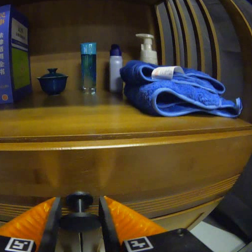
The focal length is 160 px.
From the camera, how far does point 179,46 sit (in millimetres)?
362

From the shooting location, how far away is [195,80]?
220mm

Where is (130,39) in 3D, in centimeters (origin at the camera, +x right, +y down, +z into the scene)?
(3.4, -30.6, 44.4)

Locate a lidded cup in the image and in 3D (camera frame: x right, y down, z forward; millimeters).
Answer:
(52, 82), at (-151, -110, 311)

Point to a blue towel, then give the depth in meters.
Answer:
(175, 90), 0.197 meters

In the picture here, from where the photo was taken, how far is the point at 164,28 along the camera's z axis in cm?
41.1

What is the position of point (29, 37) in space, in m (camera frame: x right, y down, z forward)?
(-0.254, -0.310, 0.348)

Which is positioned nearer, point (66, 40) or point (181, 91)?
point (181, 91)

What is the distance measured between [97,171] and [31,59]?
1.437 feet

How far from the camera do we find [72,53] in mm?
409

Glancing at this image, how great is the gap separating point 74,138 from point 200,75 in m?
0.23

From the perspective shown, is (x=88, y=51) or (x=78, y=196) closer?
(x=78, y=196)

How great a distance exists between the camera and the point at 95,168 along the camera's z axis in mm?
123

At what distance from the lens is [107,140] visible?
0.429ft

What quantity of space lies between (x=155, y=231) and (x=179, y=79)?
20.5 centimetres

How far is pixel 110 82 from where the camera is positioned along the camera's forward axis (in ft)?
1.28

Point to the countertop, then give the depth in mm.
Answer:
[66, 122], 156 mm

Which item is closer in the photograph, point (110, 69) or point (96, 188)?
point (96, 188)

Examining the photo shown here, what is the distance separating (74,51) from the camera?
408 millimetres

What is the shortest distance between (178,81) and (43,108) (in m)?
0.20
